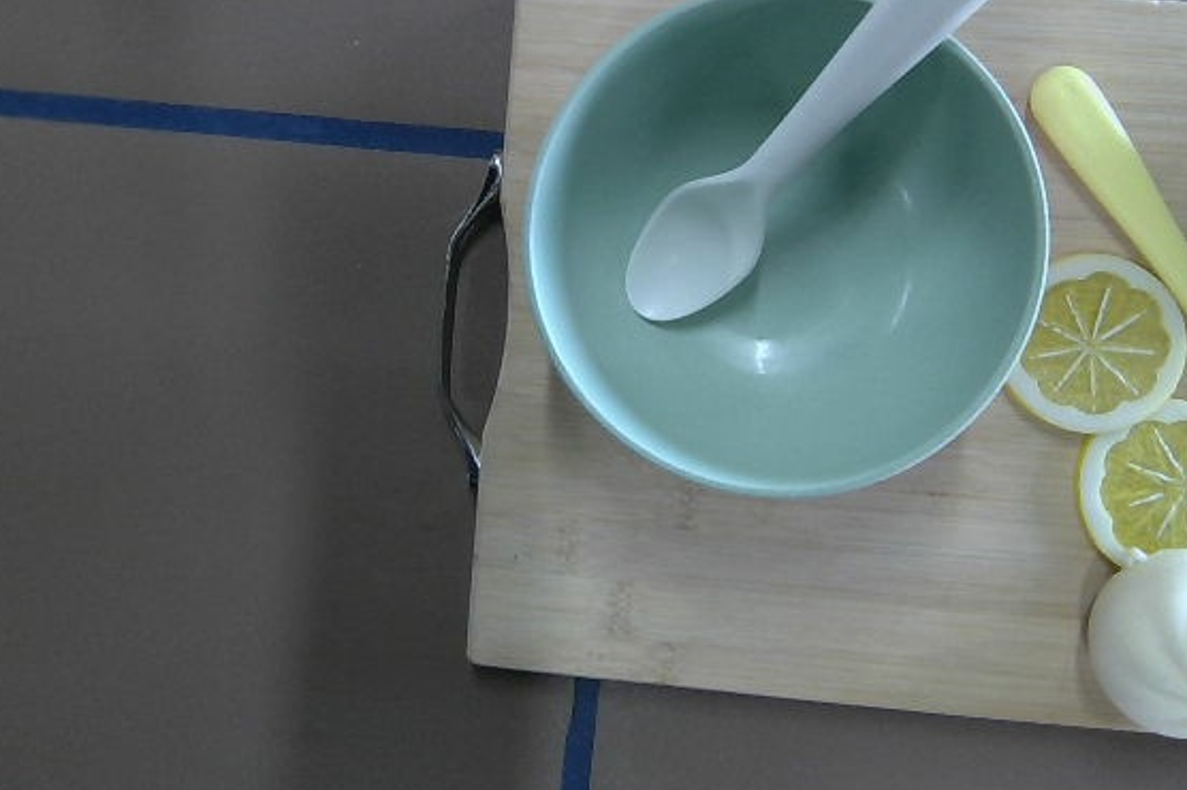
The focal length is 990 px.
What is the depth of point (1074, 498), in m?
0.326
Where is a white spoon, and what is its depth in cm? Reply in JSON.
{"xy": [699, 242], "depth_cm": 29.8}
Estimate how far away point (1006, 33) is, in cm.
32.7
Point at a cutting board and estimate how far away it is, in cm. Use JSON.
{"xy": [938, 588], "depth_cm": 32.8}
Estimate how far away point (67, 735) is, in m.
0.362
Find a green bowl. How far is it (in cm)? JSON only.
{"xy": [876, 332], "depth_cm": 29.8}
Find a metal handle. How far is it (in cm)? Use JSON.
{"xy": [485, 210], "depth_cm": 34.9}
